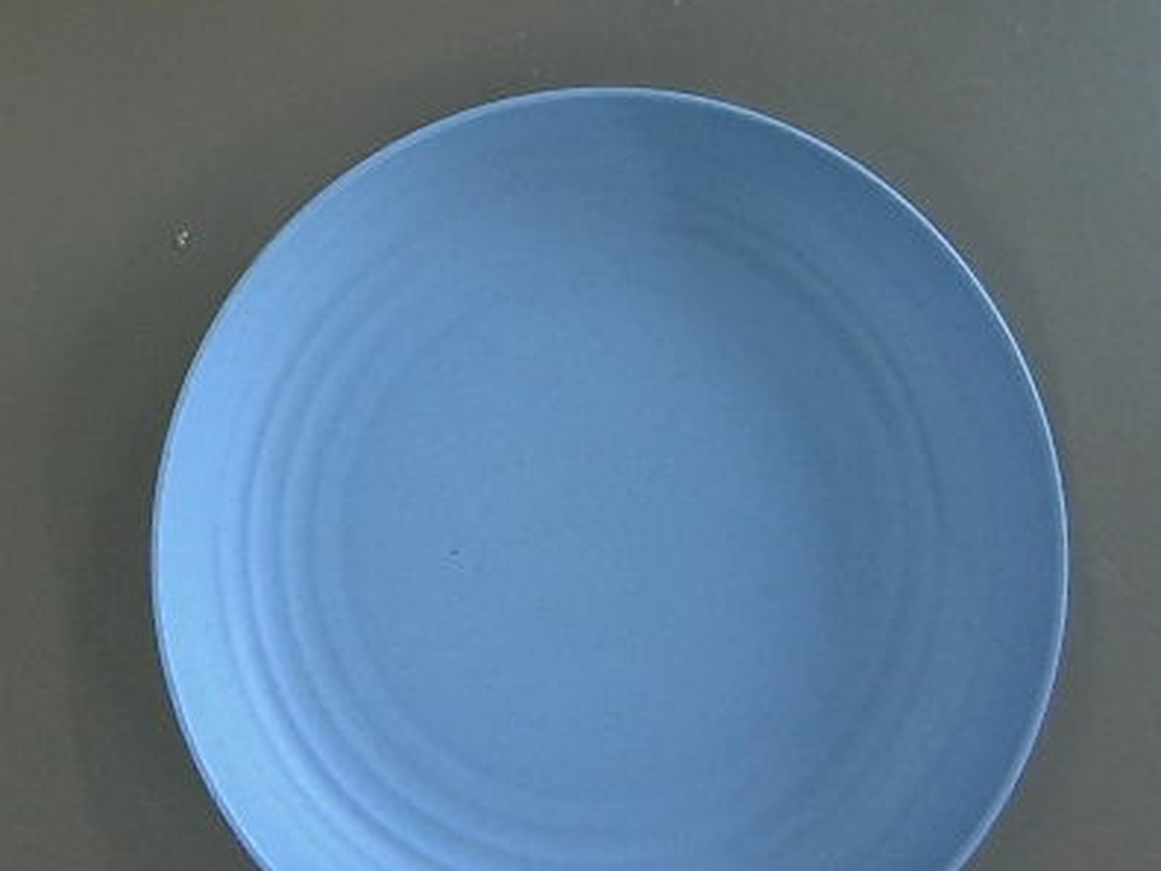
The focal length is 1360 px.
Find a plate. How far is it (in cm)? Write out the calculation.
Pixel: (605, 529)
Opposite edges: (153, 529), (1068, 529)
Span in pixels = 1068 - 153 = 915 px
Real span ≈ 22.9 cm
Depth = focal length × real span / span in pixels = 1360 × 22.9 / 915 = 34.0 cm
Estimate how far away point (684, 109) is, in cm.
34.2
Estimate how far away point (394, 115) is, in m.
0.36
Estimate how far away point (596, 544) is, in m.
0.35
